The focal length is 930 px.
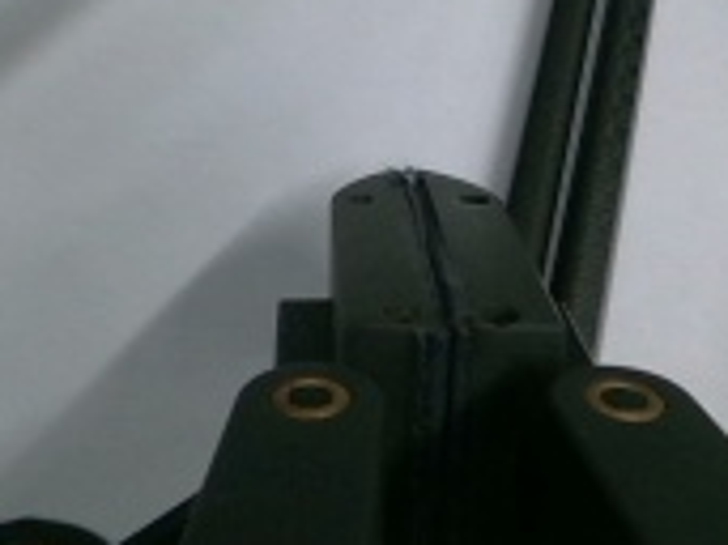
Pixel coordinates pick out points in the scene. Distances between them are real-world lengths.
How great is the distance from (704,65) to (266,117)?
0.213 feet

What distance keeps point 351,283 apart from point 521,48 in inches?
2.50

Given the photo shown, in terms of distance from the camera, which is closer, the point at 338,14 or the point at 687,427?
the point at 687,427

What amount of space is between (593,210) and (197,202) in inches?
2.04

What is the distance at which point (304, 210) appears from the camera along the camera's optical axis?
11.7cm

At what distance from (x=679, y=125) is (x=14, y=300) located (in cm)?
9.2

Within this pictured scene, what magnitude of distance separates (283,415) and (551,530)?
0.02m

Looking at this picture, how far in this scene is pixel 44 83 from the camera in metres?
0.12

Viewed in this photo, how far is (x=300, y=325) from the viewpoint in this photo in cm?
8.7

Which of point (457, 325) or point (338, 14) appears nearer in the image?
point (457, 325)

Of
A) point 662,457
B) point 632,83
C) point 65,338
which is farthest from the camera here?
point 632,83

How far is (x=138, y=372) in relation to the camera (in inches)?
4.26

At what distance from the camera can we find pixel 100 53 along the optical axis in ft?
0.39

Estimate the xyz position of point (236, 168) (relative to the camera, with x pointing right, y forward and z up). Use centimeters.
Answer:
(-1.6, 11.7, 1.3)

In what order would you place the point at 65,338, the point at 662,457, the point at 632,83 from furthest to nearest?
the point at 632,83
the point at 65,338
the point at 662,457

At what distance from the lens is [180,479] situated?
10.6 cm

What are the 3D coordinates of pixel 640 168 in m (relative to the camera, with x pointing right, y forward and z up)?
(0.038, 0.128, 0.015)

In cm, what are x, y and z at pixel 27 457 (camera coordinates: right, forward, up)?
(-3.8, 10.3, -2.1)

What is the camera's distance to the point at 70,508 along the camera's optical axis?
0.10 m

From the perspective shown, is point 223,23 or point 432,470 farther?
point 223,23

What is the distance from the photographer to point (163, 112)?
0.12m

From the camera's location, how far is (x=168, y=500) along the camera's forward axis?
0.10 metres
